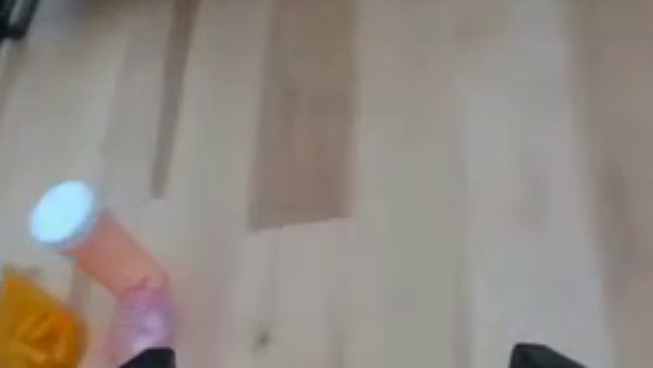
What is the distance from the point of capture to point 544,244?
0.270m

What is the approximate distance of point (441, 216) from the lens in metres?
0.290

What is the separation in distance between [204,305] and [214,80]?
0.126 metres

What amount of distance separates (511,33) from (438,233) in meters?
0.099

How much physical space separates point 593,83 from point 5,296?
0.776 ft

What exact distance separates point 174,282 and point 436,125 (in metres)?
0.127

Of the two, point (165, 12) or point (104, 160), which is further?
point (165, 12)

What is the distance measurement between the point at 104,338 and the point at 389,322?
12.2 centimetres

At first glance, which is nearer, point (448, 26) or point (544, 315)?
point (544, 315)

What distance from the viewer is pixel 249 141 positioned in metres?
0.346

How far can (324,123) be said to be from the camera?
33.7 cm

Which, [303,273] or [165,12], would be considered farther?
[165,12]

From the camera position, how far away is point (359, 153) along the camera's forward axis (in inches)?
12.65

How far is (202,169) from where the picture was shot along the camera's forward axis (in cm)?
34.6

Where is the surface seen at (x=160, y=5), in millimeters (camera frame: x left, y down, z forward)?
(95, -100, 430)

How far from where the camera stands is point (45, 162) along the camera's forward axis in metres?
0.387

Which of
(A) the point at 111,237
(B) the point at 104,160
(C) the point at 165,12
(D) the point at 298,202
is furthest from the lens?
(C) the point at 165,12

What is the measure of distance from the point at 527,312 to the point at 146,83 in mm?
234

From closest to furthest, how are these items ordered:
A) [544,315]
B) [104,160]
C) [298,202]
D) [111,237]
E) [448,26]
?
[544,315] < [111,237] < [298,202] < [448,26] < [104,160]

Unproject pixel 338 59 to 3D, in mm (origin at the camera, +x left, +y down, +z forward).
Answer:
(-5, -57, 357)

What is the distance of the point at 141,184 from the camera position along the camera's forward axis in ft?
1.160

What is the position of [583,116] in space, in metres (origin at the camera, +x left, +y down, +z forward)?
(-0.096, -0.025, 0.295)

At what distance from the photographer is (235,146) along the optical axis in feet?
1.139
